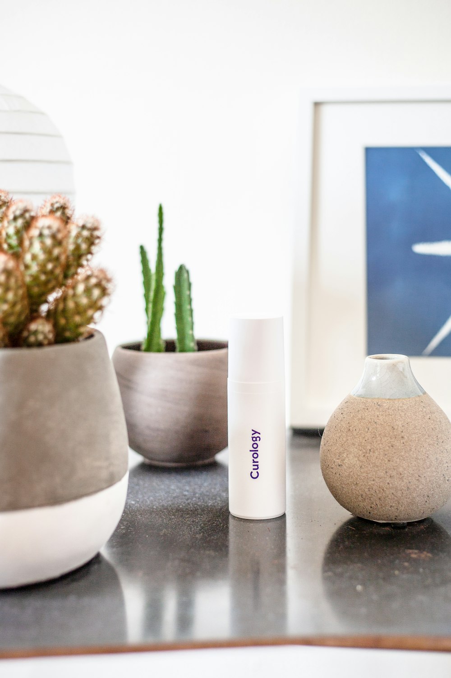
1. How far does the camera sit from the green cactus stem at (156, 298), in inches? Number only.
27
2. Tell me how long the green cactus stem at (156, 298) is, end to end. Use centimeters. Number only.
10
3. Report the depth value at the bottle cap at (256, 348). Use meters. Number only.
0.57
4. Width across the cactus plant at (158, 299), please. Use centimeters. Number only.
3
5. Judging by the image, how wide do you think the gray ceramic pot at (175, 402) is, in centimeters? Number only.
9
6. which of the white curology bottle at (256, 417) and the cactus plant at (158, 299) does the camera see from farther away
cactus plant
